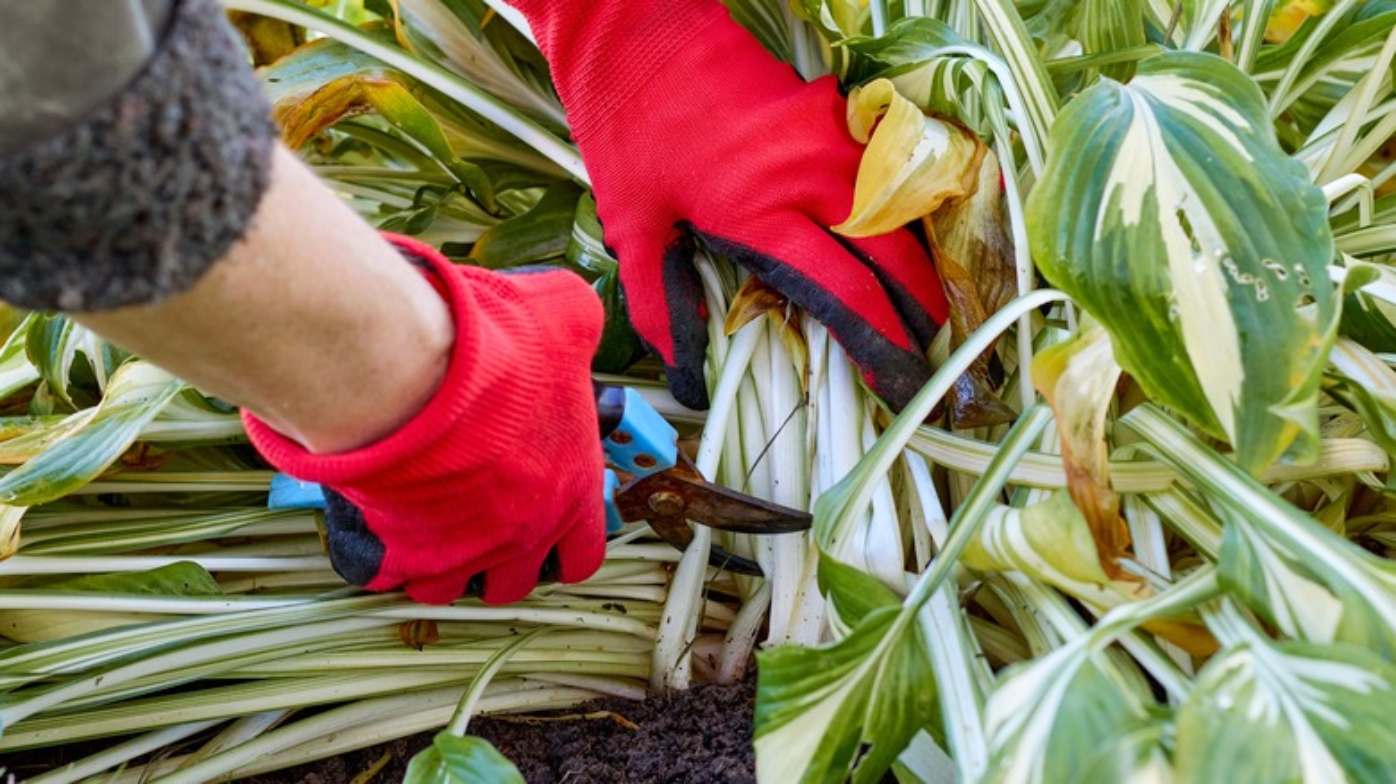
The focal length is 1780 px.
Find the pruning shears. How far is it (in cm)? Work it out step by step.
Pixel: (643, 487)
Endpoints: (278, 477), (809, 519)
Span in pixels = sqrt((809 - 278)**2 + (519 - 477)**2) = 533 px
Actual span ~ 19.7 cm
Depth = focal length * actual span / span in pixels = 1780 * 19.7 / 533 = 65.8 cm
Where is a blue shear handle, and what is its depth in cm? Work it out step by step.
Pixel: (314, 498)
Endpoints: (271, 494), (618, 509)
Span in pixels = sqrt((618 - 271)**2 + (509 - 494)**2) = 347 px
Actual span ~ 13.3 cm
Depth = focal length * actual span / span in pixels = 1780 * 13.3 / 347 = 68.2 cm
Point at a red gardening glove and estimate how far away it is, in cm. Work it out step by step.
Pixel: (476, 450)
Endpoints: (391, 589), (580, 278)
Span in pixels = sqrt((580 - 391)**2 + (589 - 278)**2) = 364 px
Actual span ~ 11.9 cm
Depth = focal length * actual span / span in pixels = 1780 * 11.9 / 364 = 58.2 cm
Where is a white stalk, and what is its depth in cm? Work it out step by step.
Pixel: (702, 537)
Endpoints: (663, 691), (745, 326)
Span in pixels = sqrt((745 - 663)**2 + (691 - 326)**2) = 374 px
Actual span ~ 15.1 cm
Depth = focal length * actual span / span in pixels = 1780 * 15.1 / 374 = 71.9 cm
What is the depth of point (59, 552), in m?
0.71
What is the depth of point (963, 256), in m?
0.68
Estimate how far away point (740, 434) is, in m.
0.73
